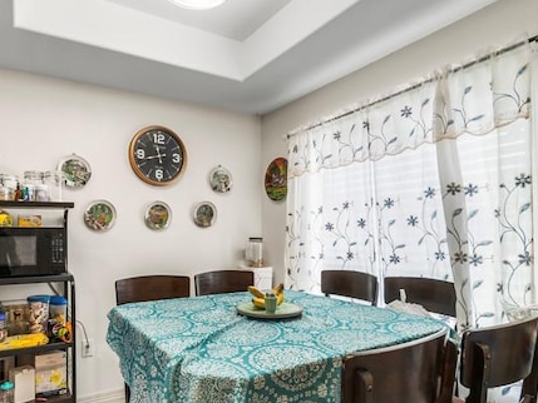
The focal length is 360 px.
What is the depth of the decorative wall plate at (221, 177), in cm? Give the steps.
Edge pixels: (220, 165), (220, 193)
Real span: about 26.7 cm
Span in the image = 193 - 165 = 28 px
Depth = focal length * real span / span in the image = 360 * 26.7 / 28 = 343.3 cm
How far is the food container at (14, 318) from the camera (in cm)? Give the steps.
Edge pixels: (15, 300), (15, 335)
Real span: about 22.6 cm
Span in the image = 335 - 300 = 35 px
Depth = focal length * real span / span in the image = 360 * 22.6 / 35 = 232.5 cm
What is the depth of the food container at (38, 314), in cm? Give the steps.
Edge pixels: (39, 294), (39, 333)
Real span: about 24.4 cm
Span in the image = 333 - 294 = 39 px
Depth = focal length * real span / span in the image = 360 * 24.4 / 39 = 225.2 cm
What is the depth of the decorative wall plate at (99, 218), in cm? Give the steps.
Edge pixels: (83, 215), (116, 215)
Real span: about 26.1 cm
Span in the image = 116 - 83 = 33 px
Depth = focal length * real span / span in the image = 360 * 26.1 / 33 = 284.7 cm
